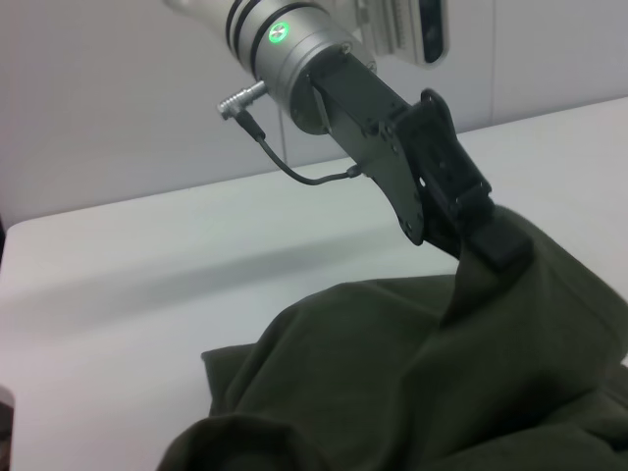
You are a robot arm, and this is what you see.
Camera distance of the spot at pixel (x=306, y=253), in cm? 61.8 cm
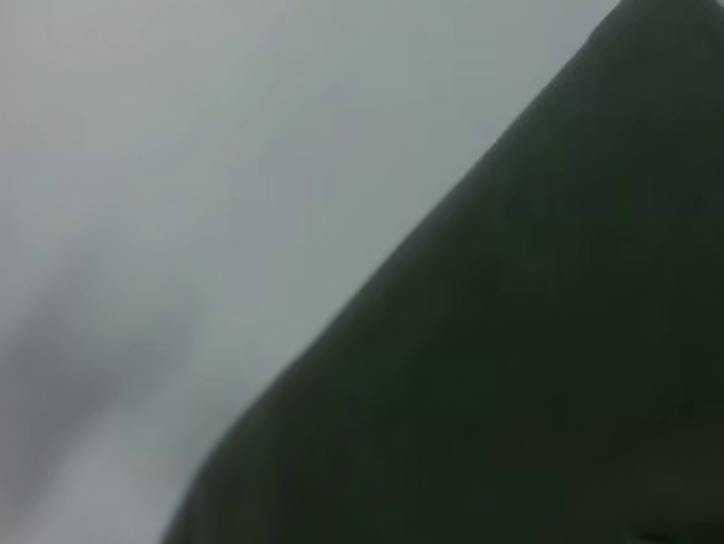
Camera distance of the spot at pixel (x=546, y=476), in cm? 32.5 cm
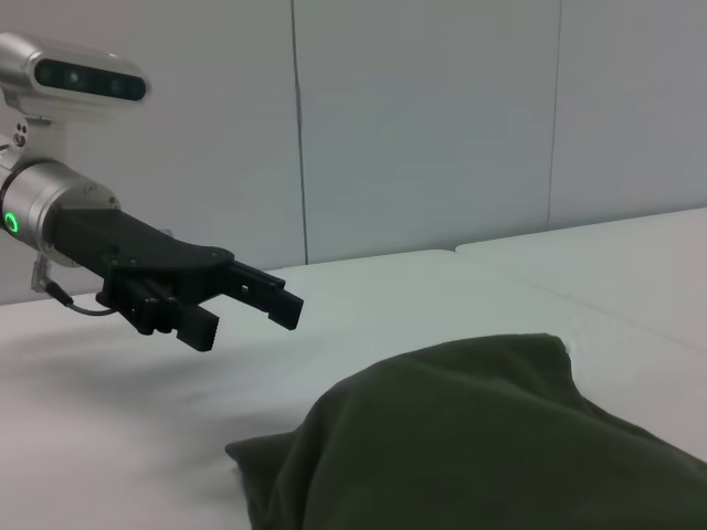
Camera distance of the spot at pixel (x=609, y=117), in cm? 103.5 cm
